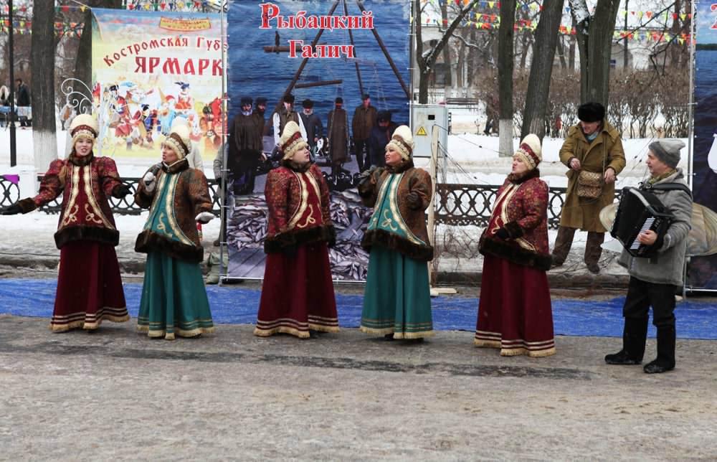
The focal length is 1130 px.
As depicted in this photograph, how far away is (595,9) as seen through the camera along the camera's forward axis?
1512 cm

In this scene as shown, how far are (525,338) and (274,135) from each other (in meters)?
3.60

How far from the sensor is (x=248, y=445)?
5.63 meters

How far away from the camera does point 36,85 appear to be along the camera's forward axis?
18578 mm

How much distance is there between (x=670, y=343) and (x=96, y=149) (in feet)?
39.7

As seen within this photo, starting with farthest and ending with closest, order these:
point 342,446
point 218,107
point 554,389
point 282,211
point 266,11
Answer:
point 218,107 > point 266,11 > point 282,211 > point 554,389 > point 342,446

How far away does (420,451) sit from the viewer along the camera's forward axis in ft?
18.3

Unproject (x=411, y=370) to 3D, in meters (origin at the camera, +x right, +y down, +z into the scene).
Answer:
(0.36, 0.94, 7.63)

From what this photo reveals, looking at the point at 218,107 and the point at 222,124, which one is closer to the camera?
the point at 222,124

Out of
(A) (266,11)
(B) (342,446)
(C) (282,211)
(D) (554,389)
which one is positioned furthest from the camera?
(A) (266,11)

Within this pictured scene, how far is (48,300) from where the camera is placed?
10.2 m

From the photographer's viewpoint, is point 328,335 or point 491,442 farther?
point 328,335

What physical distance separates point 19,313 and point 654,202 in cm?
538

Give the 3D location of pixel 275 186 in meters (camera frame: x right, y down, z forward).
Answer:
(-0.63, -0.34, 8.59)

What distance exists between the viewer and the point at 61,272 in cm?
878

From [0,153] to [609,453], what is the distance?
23672mm

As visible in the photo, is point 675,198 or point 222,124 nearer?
point 675,198

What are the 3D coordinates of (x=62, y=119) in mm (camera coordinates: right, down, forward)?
(-5961, -2247, 22750)

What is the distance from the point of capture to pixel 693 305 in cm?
1027

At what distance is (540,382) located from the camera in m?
7.33

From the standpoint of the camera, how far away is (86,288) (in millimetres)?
8781

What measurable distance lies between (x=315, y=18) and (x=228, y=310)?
9.10 feet

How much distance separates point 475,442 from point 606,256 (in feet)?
22.8
